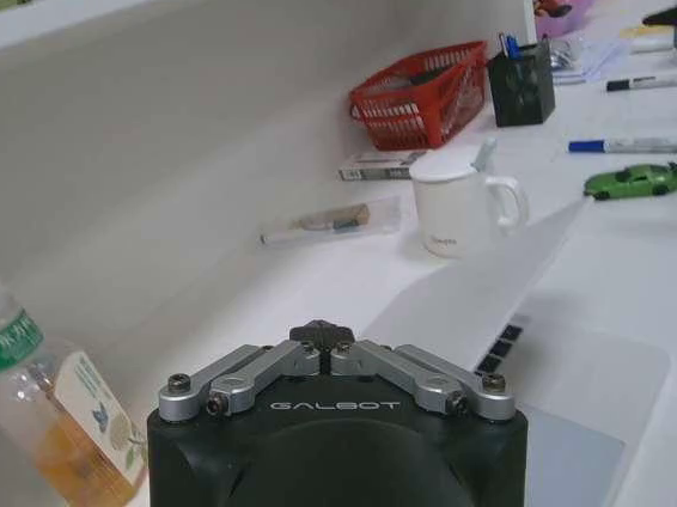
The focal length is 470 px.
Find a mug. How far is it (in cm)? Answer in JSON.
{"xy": [463, 207], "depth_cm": 46.9}
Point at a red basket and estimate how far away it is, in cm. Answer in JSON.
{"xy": [407, 117], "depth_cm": 76.0}
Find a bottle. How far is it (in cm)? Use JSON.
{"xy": [50, 399], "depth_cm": 32.0}
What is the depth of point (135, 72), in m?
0.58
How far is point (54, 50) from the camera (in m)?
0.43
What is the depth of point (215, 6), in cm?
64.6
